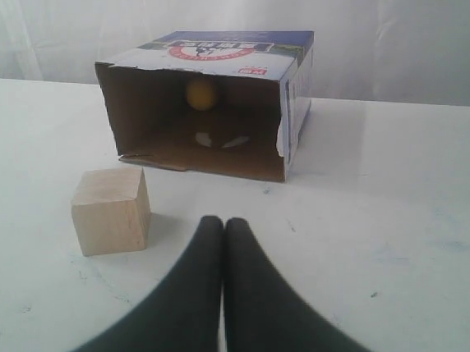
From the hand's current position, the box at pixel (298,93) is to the right.
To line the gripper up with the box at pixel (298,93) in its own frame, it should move 0.10 metres to the right and 0.05 metres down.
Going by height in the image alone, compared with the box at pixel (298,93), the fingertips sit lower.
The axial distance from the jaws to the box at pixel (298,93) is 0.39 metres.
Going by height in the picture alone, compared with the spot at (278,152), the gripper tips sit lower.
